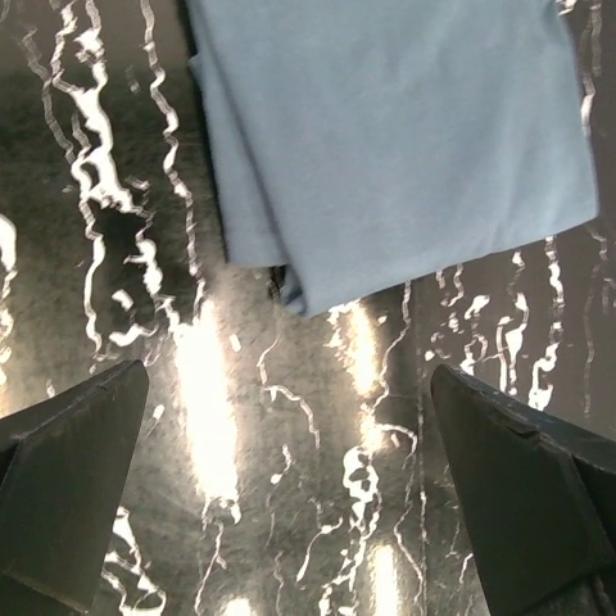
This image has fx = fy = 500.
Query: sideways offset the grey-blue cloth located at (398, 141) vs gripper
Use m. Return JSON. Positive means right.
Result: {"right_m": 0.060}
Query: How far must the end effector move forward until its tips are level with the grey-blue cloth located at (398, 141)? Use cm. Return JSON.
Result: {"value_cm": 18.1}
